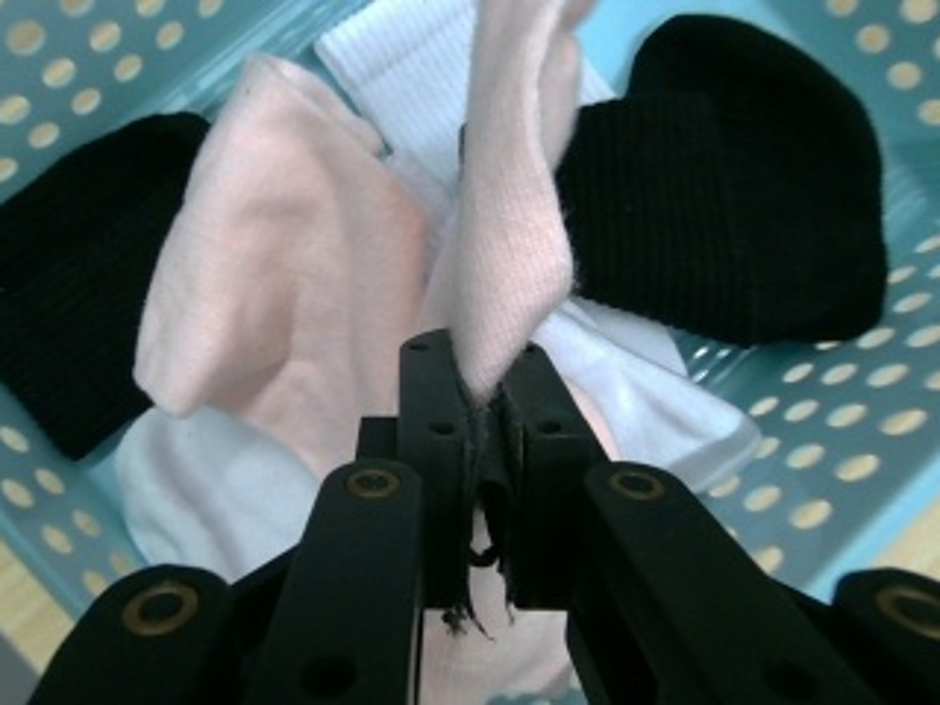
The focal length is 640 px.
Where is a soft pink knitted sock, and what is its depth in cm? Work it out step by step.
Position in the image: (289, 283)
Opposite edges: (246, 419), (356, 119)
Apparent span = sqrt((356 - 246)^2 + (419 - 119)^2) = 320 px
Actual span: about 8.2 cm
Distance = focal length * actual span / apparent span = 640 * 8.2 / 320 = 16.4 cm
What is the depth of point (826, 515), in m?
0.135
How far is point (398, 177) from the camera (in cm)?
14.2
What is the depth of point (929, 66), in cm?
18.8
